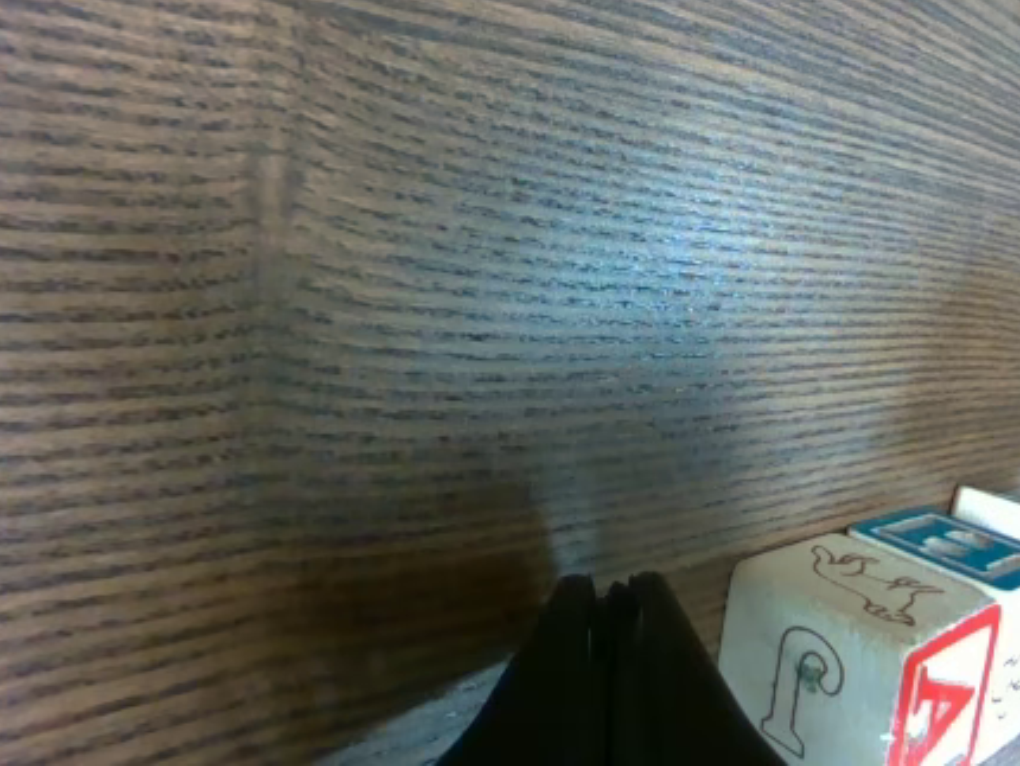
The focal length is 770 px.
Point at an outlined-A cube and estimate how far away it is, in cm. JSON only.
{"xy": [859, 636], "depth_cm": 10.6}
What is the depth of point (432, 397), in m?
0.085
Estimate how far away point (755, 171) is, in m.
0.111
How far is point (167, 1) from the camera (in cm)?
6.3
